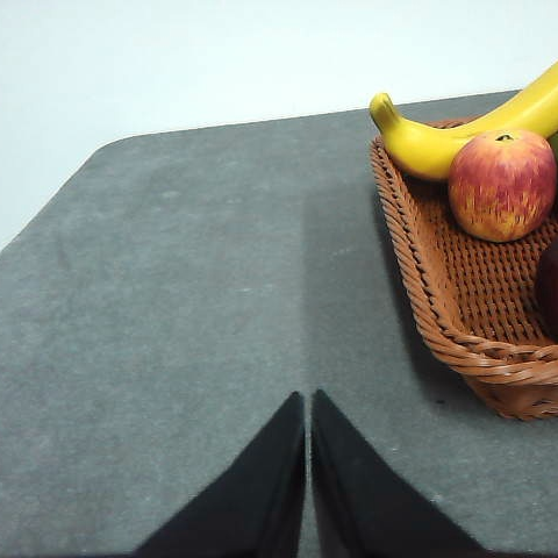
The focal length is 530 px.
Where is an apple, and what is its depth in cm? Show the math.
Pixel: (502, 173)
Edges: (502, 130), (502, 241)
Size in the image = 241 - 130 = 111 px
True size ≈ 7.3 cm
Distance from the camera = focal length · true size / size in the image = 530 · 7.3 / 111 = 34.9 cm
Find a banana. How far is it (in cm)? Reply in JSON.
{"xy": [422, 150], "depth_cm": 38.3}
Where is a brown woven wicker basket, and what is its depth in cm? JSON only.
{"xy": [469, 285], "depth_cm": 33.0}
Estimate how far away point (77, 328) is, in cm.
35.8
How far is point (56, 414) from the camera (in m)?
0.292
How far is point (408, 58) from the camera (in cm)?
66.9
